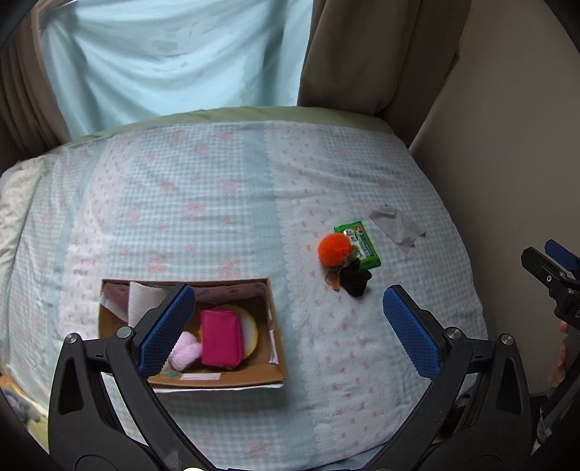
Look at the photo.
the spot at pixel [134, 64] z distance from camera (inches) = 23.5
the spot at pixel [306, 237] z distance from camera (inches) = 20.1
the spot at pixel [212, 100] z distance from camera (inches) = 34.9
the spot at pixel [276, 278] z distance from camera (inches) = 17.8
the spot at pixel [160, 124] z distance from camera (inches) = 25.2
